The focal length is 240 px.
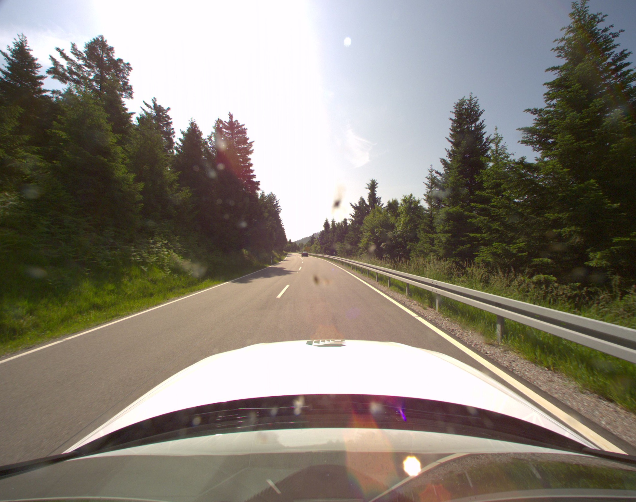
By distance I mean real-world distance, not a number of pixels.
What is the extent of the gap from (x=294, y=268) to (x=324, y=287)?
11.4m

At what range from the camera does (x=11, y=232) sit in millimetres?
7663

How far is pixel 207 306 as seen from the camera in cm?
713

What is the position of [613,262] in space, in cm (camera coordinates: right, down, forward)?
(975, 43, 796)

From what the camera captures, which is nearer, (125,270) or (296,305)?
(296,305)

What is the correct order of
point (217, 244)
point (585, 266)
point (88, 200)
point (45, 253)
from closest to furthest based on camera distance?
point (45, 253) < point (585, 266) < point (88, 200) < point (217, 244)

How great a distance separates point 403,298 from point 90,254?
1180 centimetres

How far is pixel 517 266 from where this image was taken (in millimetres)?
10584

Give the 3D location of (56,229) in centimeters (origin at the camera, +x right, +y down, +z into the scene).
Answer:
(-1001, -74, 896)

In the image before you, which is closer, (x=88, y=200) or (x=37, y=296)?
(x=37, y=296)

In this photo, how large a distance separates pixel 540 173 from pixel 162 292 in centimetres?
1496

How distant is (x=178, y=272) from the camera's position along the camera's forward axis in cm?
1356

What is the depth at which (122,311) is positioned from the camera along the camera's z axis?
6983mm

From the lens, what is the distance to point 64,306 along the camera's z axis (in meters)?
6.97

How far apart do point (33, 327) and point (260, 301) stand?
538cm

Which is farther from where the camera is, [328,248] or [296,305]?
[328,248]

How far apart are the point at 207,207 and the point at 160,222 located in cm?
630

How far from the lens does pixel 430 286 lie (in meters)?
6.09

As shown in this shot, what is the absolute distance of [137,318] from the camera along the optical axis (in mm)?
6122

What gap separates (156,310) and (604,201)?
16.2 metres

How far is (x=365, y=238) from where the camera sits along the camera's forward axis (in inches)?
1297

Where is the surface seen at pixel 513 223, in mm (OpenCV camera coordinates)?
(10849, -1464, 13478)

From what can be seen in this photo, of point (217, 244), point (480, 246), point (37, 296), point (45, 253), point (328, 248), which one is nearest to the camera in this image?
point (37, 296)
